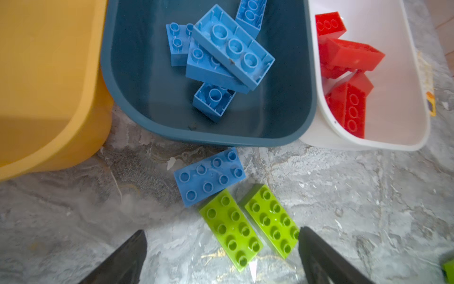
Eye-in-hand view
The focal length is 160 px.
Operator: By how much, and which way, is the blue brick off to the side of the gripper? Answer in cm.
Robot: My estimate is 1.0 centimetres to the left.
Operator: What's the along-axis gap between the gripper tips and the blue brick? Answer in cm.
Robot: 5.9 centimetres more.
